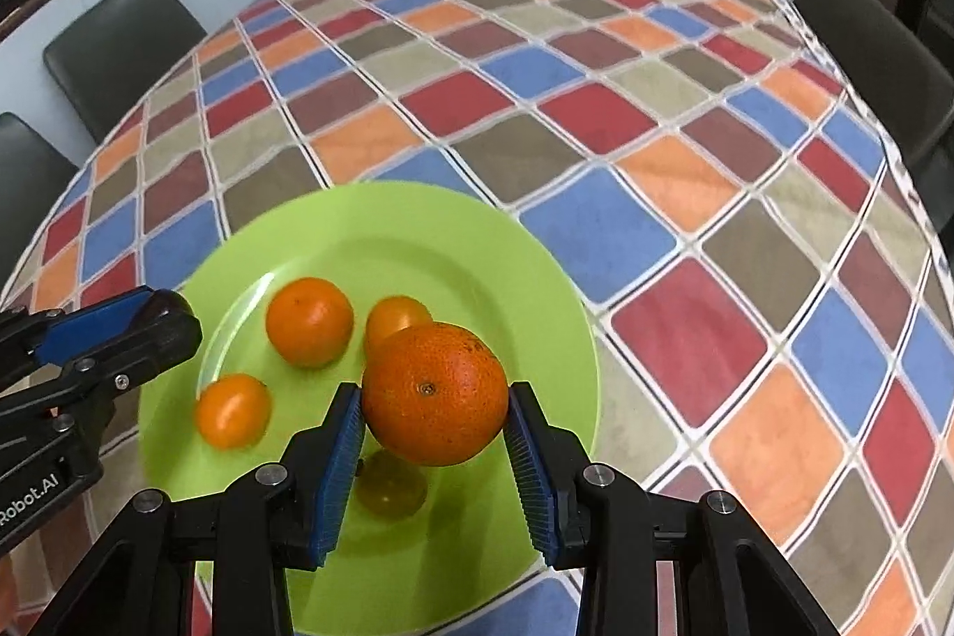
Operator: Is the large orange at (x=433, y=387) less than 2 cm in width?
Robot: nope
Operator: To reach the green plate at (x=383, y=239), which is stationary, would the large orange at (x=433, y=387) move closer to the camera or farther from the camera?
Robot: farther
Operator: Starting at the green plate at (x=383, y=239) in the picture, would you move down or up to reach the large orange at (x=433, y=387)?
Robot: down
